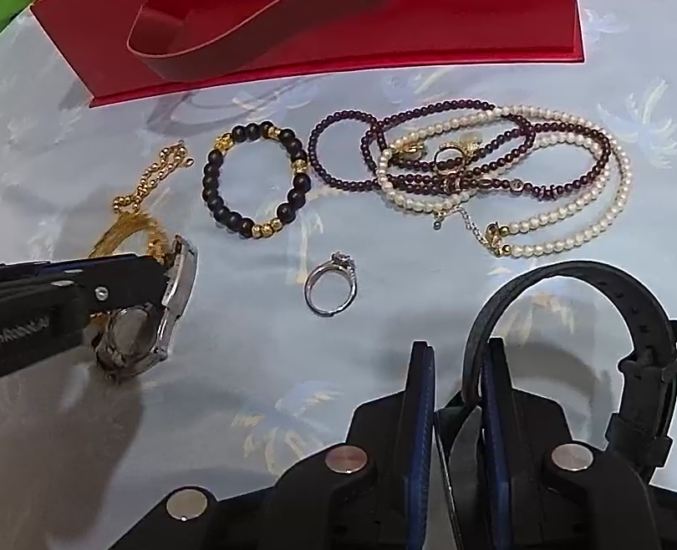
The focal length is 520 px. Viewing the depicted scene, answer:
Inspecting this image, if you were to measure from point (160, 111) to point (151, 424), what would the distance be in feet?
0.62

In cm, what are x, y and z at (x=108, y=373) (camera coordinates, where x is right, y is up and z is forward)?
(-10.7, -4.5, 21.8)

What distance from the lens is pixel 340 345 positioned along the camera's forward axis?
18.8cm

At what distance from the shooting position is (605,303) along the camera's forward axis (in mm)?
161

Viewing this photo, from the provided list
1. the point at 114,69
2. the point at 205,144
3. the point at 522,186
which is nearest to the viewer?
the point at 522,186

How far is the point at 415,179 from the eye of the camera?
0.676 feet

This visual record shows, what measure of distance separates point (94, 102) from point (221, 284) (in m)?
0.21

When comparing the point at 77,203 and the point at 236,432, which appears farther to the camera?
the point at 77,203

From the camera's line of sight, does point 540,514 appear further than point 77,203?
No

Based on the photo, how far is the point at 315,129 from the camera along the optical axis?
240 millimetres

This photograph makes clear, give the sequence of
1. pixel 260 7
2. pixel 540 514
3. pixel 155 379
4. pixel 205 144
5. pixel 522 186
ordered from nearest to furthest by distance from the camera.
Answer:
pixel 540 514 < pixel 522 186 < pixel 155 379 < pixel 260 7 < pixel 205 144

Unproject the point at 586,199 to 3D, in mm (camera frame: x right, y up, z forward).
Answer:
(92, 28, 177)

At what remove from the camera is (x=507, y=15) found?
0.678 feet

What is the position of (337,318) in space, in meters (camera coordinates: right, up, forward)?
(-0.001, -0.016, 0.193)

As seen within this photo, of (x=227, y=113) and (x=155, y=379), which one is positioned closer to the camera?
(x=155, y=379)

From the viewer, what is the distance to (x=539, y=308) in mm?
169

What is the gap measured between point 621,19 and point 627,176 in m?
0.11

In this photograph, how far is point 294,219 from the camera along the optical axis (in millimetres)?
221

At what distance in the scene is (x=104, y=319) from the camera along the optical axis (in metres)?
0.22

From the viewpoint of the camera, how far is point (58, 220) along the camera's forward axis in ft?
0.93

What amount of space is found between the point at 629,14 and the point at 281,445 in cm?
26.7

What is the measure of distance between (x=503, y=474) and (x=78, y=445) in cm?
20.4

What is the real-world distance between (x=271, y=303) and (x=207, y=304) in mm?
31
